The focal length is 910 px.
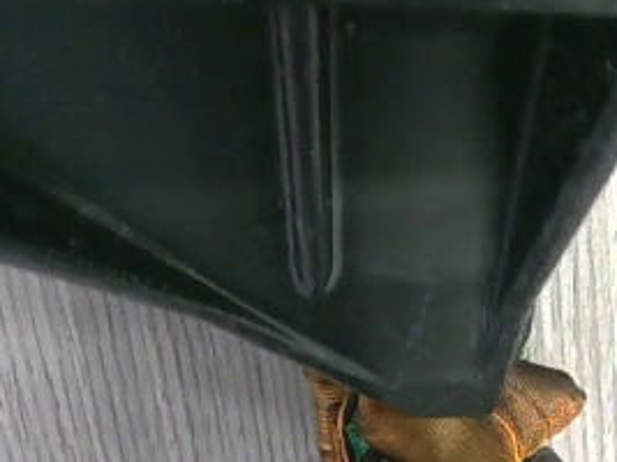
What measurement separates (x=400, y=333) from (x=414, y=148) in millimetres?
28

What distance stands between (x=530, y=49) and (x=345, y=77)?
0.047ft

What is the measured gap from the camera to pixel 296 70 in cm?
7.1

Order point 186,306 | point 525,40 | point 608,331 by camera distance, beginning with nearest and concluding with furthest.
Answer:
point 525,40
point 186,306
point 608,331

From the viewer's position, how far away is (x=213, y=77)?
2.90 inches

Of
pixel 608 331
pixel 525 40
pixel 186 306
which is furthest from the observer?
pixel 608 331

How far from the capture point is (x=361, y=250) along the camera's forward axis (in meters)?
0.09

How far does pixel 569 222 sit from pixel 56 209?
44mm

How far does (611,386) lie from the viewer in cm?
15.0

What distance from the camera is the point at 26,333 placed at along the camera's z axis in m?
0.15

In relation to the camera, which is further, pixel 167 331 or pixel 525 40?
pixel 167 331

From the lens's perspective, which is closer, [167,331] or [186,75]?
[186,75]

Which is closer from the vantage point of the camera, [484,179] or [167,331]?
[484,179]

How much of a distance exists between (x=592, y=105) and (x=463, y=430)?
0.07m

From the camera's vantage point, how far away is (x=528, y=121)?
74mm

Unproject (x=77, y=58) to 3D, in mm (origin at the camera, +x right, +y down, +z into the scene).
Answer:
(-17, -12, 73)

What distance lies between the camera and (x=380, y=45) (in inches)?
2.76

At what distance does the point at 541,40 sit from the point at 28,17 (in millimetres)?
36

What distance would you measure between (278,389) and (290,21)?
3.68 inches

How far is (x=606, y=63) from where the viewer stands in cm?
6.0

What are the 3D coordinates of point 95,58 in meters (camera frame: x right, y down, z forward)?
(-0.015, -0.012, 0.073)

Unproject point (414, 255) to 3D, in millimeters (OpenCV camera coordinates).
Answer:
(10, 2, 89)

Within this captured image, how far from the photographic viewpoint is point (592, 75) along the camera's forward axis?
0.06 metres
